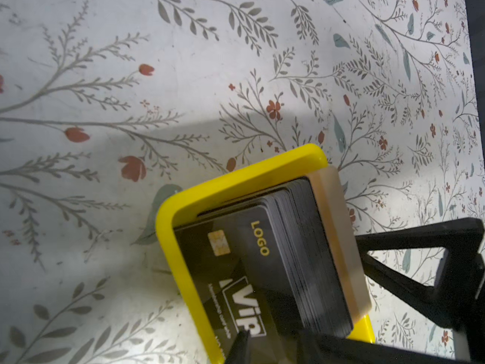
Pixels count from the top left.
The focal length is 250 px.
The credit cards located at (305, 256) — left of the gripper or not?
no
How far ahead, along the approach direction, is the credit cards located at (305, 256) from the gripper fingers?
approximately 0.034 meters
How far should the fingers shift up or down, in the wrist frame, to be in line with the credit cards located at (305, 256)?
up by 0.012 meters
